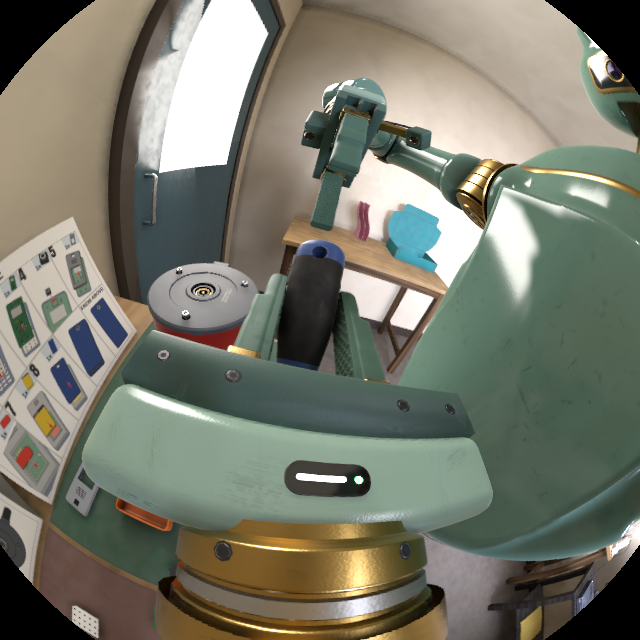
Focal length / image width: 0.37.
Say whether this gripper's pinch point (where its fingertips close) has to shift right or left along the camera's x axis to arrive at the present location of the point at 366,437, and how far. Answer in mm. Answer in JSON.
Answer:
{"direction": "right", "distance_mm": 18}

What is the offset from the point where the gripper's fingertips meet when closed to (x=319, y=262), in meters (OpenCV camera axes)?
(0.006, -0.018, -0.019)

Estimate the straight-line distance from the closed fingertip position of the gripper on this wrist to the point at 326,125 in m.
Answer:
0.178

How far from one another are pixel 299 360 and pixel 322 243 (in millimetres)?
70

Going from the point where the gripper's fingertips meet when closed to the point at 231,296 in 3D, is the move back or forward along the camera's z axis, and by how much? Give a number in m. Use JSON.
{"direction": "forward", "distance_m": 0.143}

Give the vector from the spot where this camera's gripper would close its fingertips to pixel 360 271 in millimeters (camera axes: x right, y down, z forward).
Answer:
(226, -248, 1097)

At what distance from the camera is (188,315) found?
0.776 feet

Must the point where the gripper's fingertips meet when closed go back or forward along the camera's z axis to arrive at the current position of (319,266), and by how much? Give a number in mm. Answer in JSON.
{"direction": "back", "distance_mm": 19}

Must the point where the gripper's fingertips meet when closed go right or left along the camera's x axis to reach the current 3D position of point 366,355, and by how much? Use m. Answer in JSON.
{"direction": "right", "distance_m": 0.026}

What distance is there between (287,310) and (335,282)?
3.2cm

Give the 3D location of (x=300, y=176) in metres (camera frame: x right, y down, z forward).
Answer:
(-0.133, -0.977, 1.396)

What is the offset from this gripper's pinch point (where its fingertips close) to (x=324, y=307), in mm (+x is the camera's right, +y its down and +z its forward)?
(9, 9, -24)

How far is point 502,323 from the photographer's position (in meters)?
0.167

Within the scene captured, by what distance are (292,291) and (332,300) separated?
0.023 meters

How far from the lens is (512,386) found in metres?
0.138

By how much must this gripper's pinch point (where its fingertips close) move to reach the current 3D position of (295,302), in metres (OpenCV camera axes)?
(-0.007, 0.006, -0.024)

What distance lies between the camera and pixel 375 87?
199mm

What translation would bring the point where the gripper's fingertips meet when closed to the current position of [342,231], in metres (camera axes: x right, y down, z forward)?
(0.160, -0.591, 1.381)

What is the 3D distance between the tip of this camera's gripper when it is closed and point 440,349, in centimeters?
18.9

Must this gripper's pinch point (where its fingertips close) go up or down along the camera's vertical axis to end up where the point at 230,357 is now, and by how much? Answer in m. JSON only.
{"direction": "down", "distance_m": 0.026}
